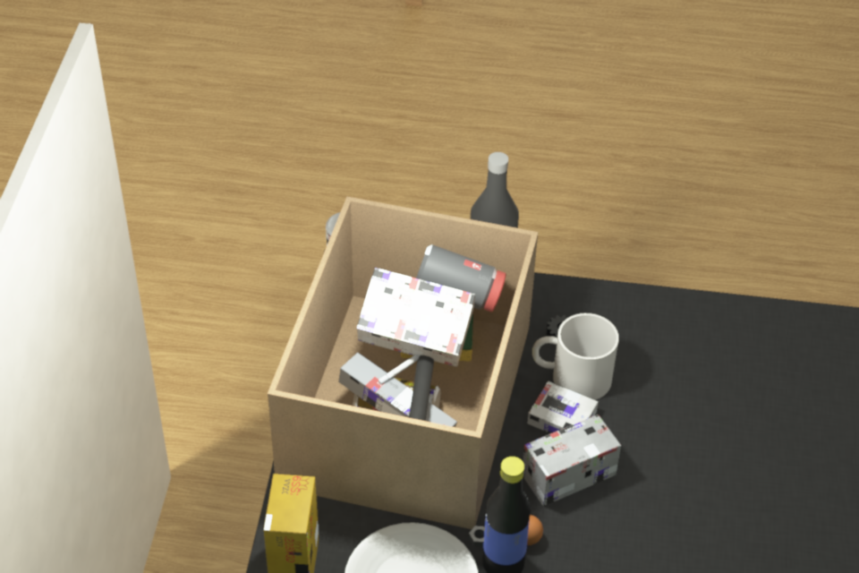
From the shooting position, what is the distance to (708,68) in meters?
4.165

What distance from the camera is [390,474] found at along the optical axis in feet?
7.401

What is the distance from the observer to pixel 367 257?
2.529 m

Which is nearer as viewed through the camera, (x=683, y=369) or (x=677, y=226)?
(x=683, y=369)

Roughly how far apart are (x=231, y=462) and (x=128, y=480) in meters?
0.398

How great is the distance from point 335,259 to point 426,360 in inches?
8.31

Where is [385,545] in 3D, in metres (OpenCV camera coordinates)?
(-0.063, 0.369, 2.272)

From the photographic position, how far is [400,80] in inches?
161.87

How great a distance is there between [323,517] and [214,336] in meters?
1.262

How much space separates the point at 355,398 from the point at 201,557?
88.5cm

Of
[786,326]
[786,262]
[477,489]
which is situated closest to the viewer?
[477,489]

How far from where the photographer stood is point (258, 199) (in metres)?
3.807

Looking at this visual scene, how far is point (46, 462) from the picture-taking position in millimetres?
2406

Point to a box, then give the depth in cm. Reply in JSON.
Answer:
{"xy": [571, 459], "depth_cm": 230.1}

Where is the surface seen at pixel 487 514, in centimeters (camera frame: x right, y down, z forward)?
(7.9, 31.0, 217.0)

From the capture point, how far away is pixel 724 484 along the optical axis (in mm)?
2368

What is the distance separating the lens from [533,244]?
7.838ft

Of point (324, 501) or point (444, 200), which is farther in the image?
point (444, 200)
